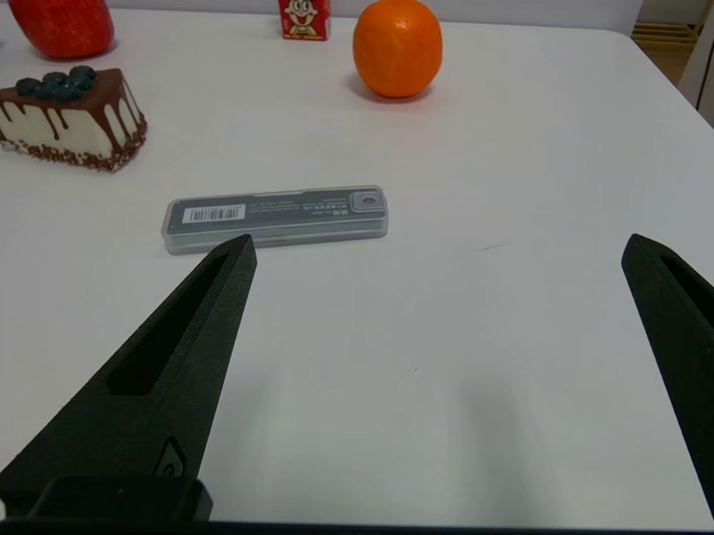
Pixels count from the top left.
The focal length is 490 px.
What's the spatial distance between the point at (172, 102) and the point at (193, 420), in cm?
Around 37.1 centimetres, point to point.
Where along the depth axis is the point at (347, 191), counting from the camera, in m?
I'd say 0.294 metres.
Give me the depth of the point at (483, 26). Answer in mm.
Roughly 536 millimetres from the viewpoint.
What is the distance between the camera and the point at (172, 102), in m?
The depth is 0.398 metres.
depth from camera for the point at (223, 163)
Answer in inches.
13.2 inches from the camera.
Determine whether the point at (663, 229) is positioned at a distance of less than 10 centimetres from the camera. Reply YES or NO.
NO
